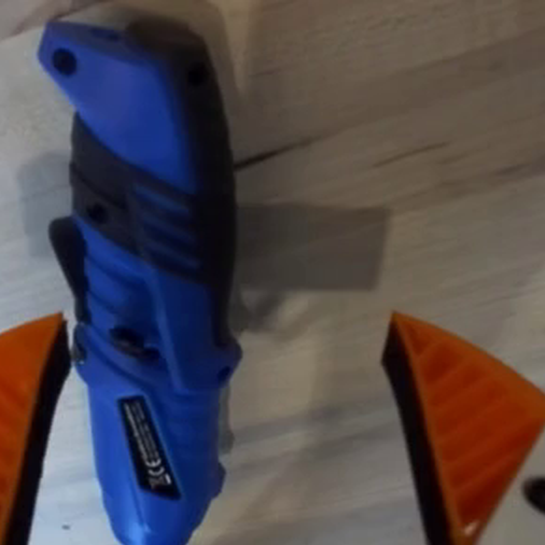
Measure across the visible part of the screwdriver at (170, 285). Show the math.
Actual size ≈ 5.1 cm
Endpoints: (73, 292), (231, 282)
Size in pixels = √((231 - 73)² + (292 - 282)²) = 158 px
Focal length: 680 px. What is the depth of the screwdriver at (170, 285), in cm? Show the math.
Distance = focal length × actual size / size in pixels = 680 × 5.1 / 158 = 21.9 cm
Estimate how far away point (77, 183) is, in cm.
20.2
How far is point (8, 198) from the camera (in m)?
0.231
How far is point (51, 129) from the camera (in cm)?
21.7
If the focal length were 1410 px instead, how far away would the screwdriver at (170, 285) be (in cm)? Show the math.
Distance = focal length × actual size / size in pixels = 1410 × 5.1 / 158 = 45.5 cm
